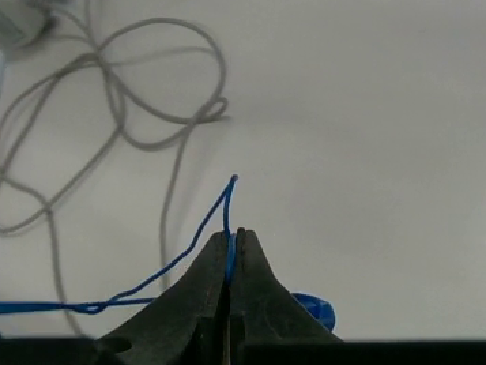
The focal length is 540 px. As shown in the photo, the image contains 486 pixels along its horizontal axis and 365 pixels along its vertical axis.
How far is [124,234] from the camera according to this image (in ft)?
1.40

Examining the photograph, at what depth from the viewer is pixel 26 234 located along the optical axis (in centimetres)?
47.2

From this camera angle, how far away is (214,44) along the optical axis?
1.431ft

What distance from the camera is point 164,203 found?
42.1 cm

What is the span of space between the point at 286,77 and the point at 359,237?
0.14m

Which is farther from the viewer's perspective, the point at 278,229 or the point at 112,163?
the point at 112,163

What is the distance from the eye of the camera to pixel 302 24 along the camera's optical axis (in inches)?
16.53

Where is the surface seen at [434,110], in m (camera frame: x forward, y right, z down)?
(0.352, 0.127, -0.047)

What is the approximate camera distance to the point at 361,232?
0.35 metres

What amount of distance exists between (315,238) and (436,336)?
0.10 metres

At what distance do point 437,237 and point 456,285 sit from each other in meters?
0.03

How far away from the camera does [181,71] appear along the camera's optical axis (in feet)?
1.50

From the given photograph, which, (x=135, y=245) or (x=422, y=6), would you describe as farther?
(x=135, y=245)

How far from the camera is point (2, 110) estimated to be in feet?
1.78

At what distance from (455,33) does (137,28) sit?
0.28 meters

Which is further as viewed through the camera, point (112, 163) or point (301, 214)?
point (112, 163)

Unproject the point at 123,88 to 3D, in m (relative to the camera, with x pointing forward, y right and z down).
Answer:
(0.477, -0.106, -0.084)
